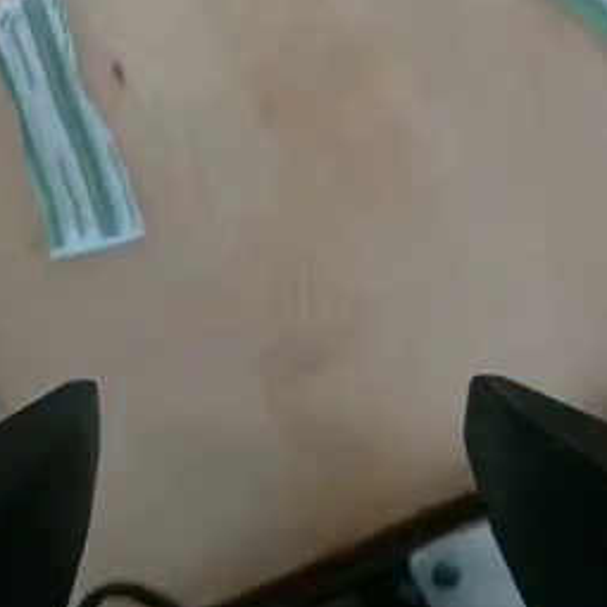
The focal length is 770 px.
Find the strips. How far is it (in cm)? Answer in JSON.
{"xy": [65, 146], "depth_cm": 25.9}
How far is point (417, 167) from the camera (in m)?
0.25
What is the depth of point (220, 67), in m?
0.25
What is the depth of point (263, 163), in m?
0.26
